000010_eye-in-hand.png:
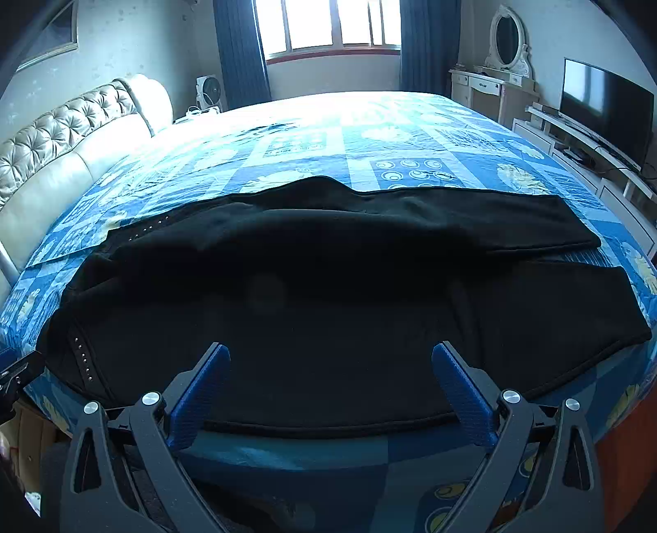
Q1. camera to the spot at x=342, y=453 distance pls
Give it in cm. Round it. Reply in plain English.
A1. Roughly 13 cm.

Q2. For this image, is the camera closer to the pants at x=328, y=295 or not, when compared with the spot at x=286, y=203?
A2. yes

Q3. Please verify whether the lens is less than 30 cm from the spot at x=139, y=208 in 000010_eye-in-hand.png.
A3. no

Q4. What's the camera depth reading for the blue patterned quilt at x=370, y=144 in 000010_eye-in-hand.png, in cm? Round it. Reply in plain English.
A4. Roughly 50 cm from the viewpoint.

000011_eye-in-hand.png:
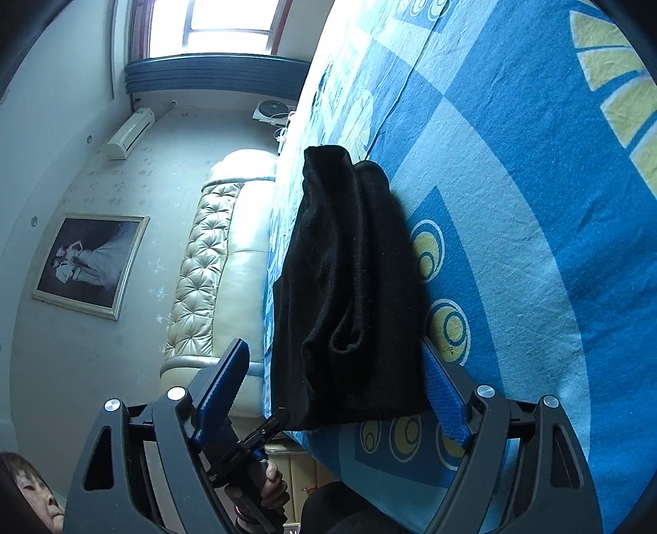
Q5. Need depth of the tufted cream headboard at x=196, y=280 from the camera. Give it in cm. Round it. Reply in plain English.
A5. 129 cm.

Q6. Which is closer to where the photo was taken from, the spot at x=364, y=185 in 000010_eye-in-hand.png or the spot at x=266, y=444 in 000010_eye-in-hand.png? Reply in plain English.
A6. The spot at x=266, y=444 in 000010_eye-in-hand.png is closest.

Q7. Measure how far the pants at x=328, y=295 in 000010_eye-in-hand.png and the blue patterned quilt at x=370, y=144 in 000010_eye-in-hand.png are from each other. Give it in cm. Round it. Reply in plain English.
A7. Around 43 cm, point to point.

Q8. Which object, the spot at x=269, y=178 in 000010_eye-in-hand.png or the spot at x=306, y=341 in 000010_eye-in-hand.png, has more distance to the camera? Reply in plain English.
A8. My answer is the spot at x=269, y=178 in 000010_eye-in-hand.png.

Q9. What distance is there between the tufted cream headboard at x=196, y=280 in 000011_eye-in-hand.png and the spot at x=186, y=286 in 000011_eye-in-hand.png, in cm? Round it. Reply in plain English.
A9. ~8 cm

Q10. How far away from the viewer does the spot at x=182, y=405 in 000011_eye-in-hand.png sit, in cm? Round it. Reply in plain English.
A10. It's roughly 6 cm from the lens.

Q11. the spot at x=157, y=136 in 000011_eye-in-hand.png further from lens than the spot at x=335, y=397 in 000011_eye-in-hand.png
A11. yes

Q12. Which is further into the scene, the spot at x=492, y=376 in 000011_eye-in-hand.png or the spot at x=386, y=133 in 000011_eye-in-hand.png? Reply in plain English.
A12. It would be the spot at x=386, y=133 in 000011_eye-in-hand.png.

